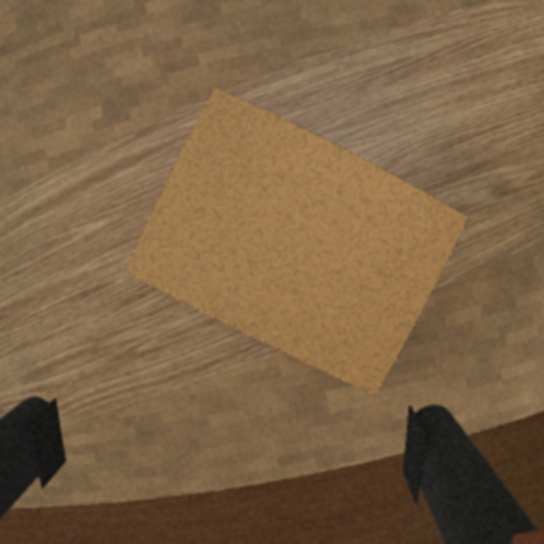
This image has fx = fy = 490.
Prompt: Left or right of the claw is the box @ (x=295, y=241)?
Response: Right

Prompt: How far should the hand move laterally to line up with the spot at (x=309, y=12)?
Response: 3.6 cm right

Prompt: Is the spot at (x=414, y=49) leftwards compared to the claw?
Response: No

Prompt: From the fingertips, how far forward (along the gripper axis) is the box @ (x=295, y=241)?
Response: 20.1 cm

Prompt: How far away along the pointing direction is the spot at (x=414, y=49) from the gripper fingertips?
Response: 29.2 cm

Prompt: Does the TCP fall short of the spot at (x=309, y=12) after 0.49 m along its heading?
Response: No

